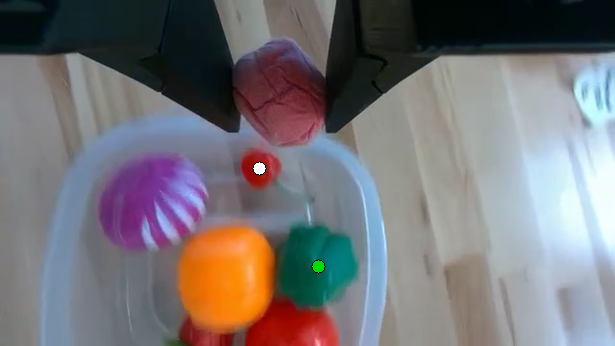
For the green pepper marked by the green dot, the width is 4.5 cm.
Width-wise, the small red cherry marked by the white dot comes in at 2.6 cm.
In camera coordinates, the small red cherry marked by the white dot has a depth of 19.9 cm.
